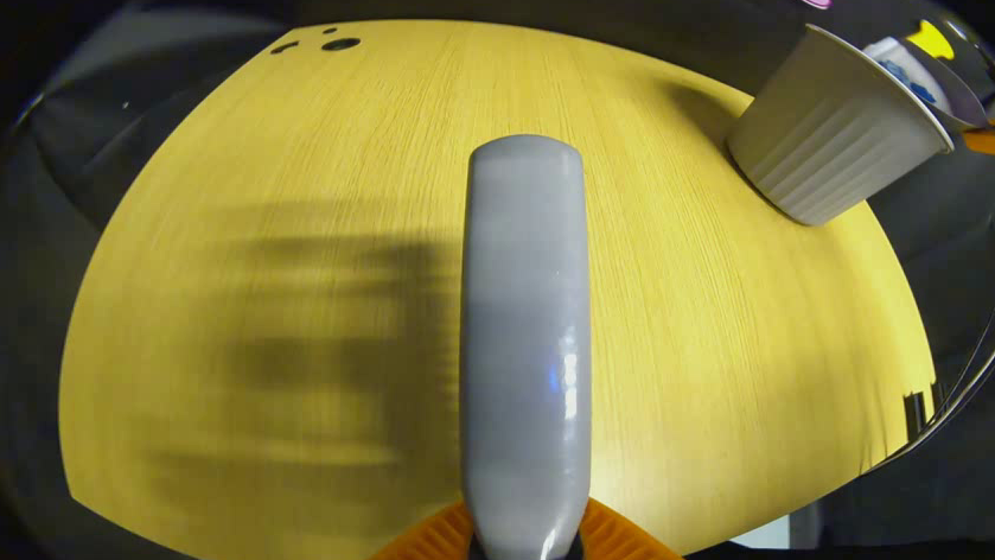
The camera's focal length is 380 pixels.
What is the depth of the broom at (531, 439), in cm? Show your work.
Actual size ≈ 3.5 cm
Opposite edges: (463, 439), (591, 439)
Apparent size = 591 - 463 = 128 px
Distance = focal length * actual size / apparent size = 380 * 3.5 / 128 = 10.4 cm
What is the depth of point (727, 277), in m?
0.279
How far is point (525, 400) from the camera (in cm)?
9.9
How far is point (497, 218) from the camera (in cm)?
10.9
